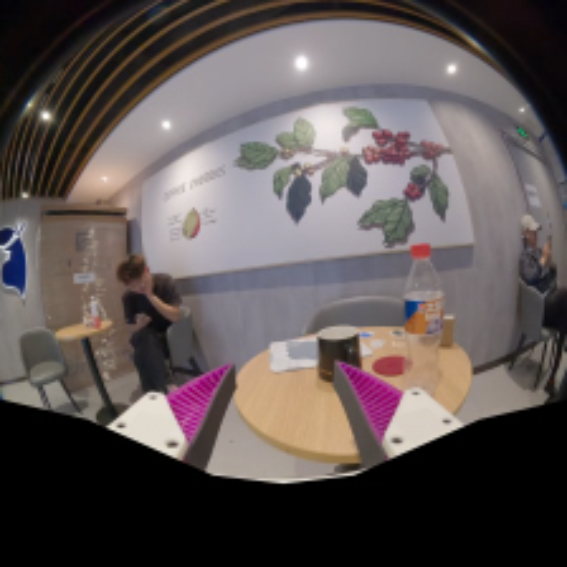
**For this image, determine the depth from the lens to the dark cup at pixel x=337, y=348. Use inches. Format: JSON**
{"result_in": 15.2}

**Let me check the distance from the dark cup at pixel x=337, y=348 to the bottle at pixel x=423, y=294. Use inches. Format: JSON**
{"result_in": 7.7}

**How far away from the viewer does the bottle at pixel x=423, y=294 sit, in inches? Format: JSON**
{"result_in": 9.5}

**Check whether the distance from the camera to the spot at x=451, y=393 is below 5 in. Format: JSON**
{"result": false}

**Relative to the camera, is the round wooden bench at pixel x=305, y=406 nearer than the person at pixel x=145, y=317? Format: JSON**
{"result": true}

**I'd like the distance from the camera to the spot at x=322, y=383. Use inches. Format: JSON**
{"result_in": 15.5}

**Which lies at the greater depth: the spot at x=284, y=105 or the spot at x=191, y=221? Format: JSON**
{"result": "spot at x=191, y=221"}

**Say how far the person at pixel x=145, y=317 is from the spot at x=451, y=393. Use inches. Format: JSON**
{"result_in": 60.3}

